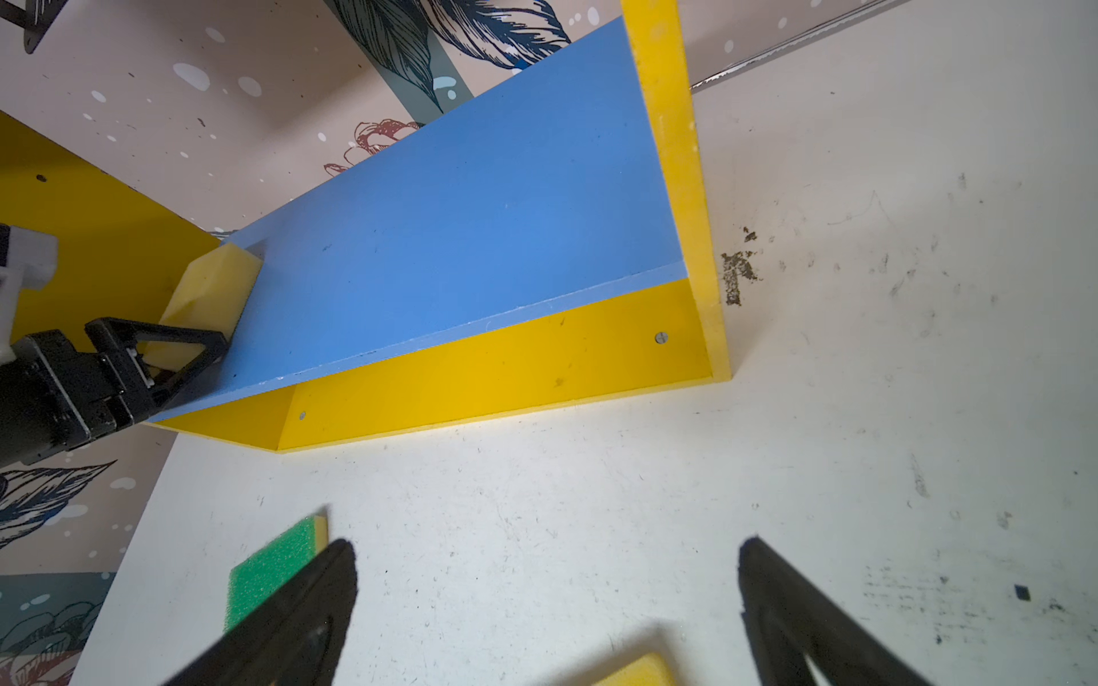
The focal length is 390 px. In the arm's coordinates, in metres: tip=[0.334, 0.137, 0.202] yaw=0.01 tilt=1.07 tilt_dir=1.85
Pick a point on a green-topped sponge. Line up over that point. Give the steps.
Green-topped sponge: at (257, 577)
Spot straight below the gripper: (676, 571)
Offset right in the image ≈ -0.393 m
Offset up in the image ≈ 0.000 m
Image right, in the arm's axes = (cos(yaw), sin(yaw)) = (cos(0.01), sin(0.01)) = (1.000, 0.010)
Image up, in the arm's axes = (-sin(yaw), cos(yaw)) = (-0.010, 1.000)
Move = offset right × image right + offset up × image up = -0.393 × (1.000, 0.010) + 0.000 × (-0.010, 1.000) = (-0.393, -0.004) m
Goal = tip + move = (0.334, 0.137) + (-0.393, -0.004) = (-0.059, 0.133) m
Distance to move = √((-0.393)² + (-0.004)²) = 0.393 m
Lined up before moving (within 0.02 m)? 0.393 ≥ 0.02, so no
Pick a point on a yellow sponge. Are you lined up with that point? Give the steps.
Yellow sponge: at (207, 303)
Spot straight below the gripper: (676, 571)
Offset right in the image ≈ -0.318 m
Offset up in the image ≈ 0.182 m
Image right, in the arm's axes = (cos(yaw), sin(yaw)) = (cos(0.01), sin(0.01)) = (1.000, 0.010)
Image up, in the arm's axes = (-sin(yaw), cos(yaw)) = (-0.010, 1.000)
Move = offset right × image right + offset up × image up = -0.318 × (1.000, 0.010) + 0.182 × (-0.010, 1.000) = (-0.320, 0.179) m
Goal = tip + move = (0.334, 0.137) + (-0.320, 0.179) = (0.014, 0.316) m
Distance to move = √((-0.320)² + 0.179²) = 0.367 m
Lined up (within 0.02 m)? 0.367 ≥ 0.02, so no
